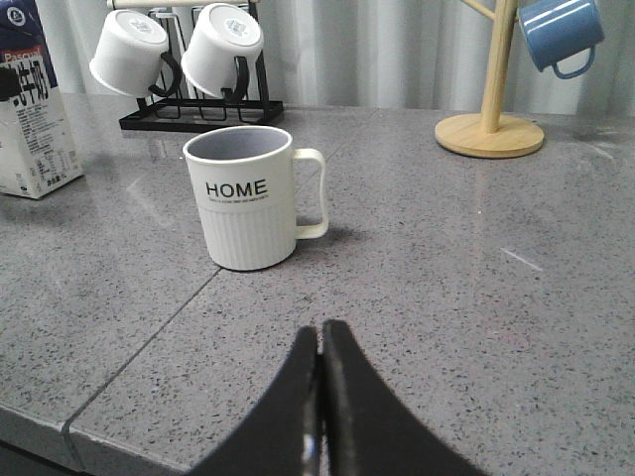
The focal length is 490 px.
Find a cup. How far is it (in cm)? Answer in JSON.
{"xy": [249, 203], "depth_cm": 36.1}
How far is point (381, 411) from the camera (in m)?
0.077
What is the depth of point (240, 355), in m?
0.312
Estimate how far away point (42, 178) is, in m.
0.542
